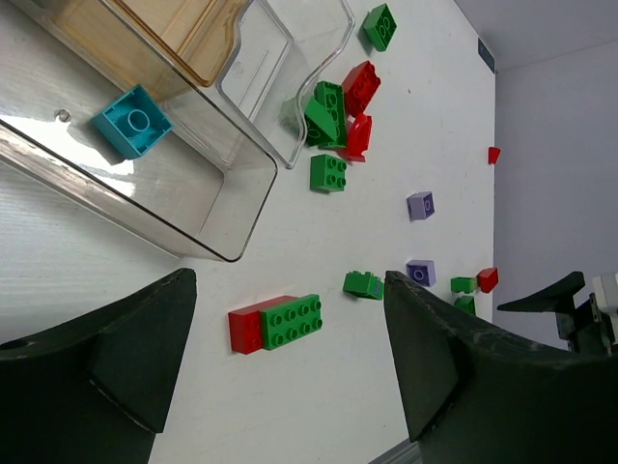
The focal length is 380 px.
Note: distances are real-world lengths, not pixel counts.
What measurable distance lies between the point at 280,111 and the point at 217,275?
0.153 meters

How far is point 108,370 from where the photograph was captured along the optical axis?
0.083 metres

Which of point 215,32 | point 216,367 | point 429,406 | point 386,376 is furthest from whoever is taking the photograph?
point 386,376

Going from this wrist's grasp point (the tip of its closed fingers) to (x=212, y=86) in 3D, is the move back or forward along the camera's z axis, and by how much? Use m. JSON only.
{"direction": "forward", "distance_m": 0.065}

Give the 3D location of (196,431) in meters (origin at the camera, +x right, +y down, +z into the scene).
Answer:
(-0.079, 0.146, 0.281)

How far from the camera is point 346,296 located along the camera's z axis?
41.6 cm

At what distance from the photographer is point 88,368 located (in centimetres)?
7.6

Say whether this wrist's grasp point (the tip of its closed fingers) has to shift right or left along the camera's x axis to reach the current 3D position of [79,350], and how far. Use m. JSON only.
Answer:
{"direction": "left", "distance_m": 0.038}

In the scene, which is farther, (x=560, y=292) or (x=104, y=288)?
(x=560, y=292)

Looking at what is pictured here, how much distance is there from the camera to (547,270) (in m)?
0.781

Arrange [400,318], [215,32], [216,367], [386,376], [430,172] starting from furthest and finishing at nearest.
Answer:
[430,172] → [386,376] → [216,367] → [215,32] → [400,318]

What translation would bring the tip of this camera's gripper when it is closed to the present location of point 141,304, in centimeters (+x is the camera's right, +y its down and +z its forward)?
(-3.8, 0.2, -4.6)

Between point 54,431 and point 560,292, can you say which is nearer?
point 54,431

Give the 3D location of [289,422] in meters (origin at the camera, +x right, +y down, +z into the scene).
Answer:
(-0.012, 0.174, 0.351)

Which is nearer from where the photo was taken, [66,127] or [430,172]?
[66,127]

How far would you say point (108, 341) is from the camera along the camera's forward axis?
83mm

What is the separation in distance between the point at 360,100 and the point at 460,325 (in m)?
0.358

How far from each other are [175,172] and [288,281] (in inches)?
5.66

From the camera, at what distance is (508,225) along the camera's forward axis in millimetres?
834

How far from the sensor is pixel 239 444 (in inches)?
12.21

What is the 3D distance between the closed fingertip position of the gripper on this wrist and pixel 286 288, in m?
0.204

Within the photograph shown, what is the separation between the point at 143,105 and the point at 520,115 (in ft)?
2.831

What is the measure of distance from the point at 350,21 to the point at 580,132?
2.258ft

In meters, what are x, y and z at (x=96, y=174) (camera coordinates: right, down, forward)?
(-0.126, -0.037, 0.231)

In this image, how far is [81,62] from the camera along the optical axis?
0.224m

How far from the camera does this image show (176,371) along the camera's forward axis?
0.128 metres

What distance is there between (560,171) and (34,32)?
2.929ft
